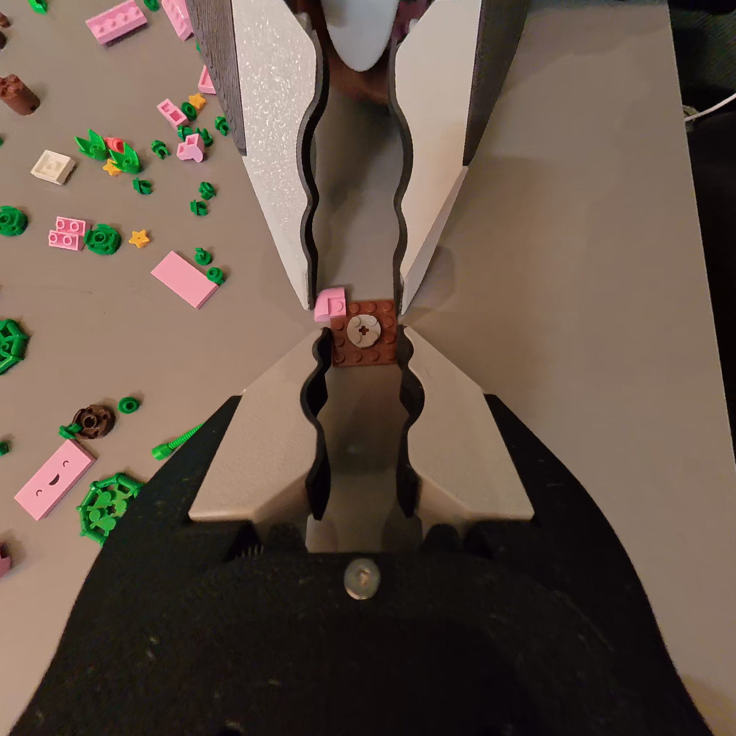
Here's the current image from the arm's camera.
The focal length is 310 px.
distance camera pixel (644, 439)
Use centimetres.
Around 14 cm.

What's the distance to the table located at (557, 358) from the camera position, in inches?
That's 6 in.

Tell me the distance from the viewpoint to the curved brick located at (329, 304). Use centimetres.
Somewhere near 15 cm.

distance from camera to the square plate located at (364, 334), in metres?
Looks like 0.15 m.

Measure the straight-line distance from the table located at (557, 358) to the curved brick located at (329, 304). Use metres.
0.11 m or so.

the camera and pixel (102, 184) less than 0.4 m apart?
Yes.

